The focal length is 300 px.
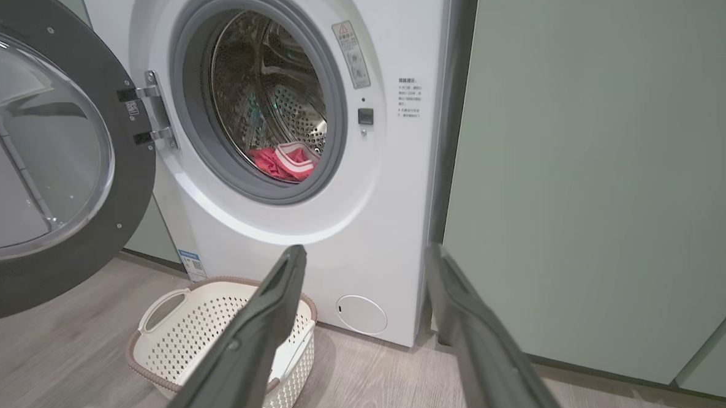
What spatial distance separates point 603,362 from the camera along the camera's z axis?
0.500 meters

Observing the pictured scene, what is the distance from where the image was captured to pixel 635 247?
0.406m

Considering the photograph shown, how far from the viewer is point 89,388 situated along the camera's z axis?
57.8 centimetres

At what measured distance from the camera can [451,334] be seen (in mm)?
82

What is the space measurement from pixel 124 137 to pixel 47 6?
0.662ft

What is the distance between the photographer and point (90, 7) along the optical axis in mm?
538

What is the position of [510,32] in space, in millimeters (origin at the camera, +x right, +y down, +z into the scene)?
(171, -198, 358)

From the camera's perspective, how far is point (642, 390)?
552 mm

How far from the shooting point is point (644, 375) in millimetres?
485

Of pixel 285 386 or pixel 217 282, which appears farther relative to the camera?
pixel 217 282

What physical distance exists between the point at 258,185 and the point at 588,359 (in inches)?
28.07

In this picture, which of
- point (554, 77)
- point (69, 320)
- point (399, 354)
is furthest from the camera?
point (69, 320)

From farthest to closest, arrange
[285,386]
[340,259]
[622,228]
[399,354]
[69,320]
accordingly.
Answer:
[69,320]
[399,354]
[340,259]
[285,386]
[622,228]

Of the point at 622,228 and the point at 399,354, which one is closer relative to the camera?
the point at 622,228

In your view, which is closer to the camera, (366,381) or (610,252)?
(610,252)

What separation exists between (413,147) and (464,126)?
7.3 cm

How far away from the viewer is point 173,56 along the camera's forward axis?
53.7cm

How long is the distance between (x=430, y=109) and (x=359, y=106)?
11.1cm

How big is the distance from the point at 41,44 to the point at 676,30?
778mm

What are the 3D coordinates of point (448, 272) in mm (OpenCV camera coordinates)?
(27, 21, 92)

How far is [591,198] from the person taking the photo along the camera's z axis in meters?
0.400

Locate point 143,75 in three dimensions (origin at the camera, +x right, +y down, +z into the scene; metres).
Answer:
(-0.412, -0.241, 0.573)
